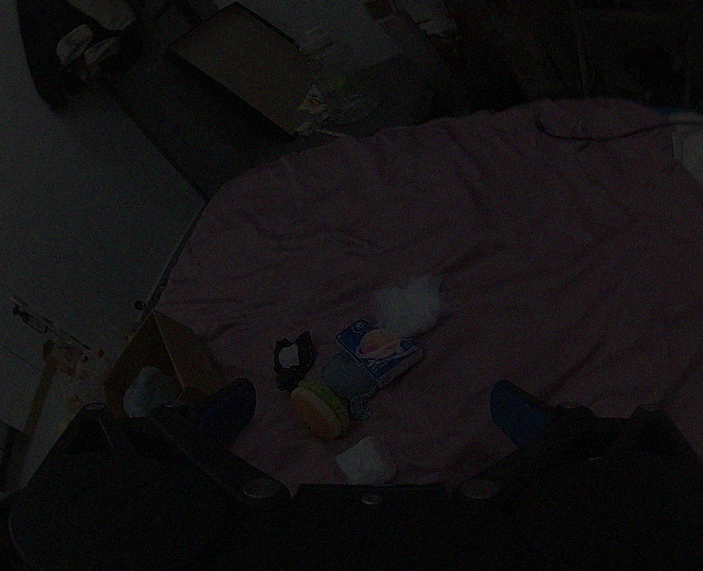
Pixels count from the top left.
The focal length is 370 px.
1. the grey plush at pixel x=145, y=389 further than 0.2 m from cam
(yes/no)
yes
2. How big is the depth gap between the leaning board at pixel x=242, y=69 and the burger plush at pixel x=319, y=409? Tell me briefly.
Approximately 0.508 m.
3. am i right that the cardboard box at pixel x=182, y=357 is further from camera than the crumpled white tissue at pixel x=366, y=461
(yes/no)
yes
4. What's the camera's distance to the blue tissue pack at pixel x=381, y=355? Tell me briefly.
About 0.322 m.
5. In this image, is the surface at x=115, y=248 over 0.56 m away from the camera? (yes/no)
yes
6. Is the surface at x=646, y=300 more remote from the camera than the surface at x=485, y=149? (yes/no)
no
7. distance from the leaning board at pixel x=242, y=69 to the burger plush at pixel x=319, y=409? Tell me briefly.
~0.881 m
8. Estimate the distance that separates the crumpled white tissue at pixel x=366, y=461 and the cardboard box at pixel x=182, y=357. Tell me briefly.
My estimate is 0.251 m.
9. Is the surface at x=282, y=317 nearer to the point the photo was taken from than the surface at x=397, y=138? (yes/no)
yes
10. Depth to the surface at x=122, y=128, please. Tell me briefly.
Looks like 1.361 m.
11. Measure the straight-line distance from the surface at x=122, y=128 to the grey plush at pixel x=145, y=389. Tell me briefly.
Estimated: 1.492 m.
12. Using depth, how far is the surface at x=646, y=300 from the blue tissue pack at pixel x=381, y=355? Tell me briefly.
Approximately 0.246 m.
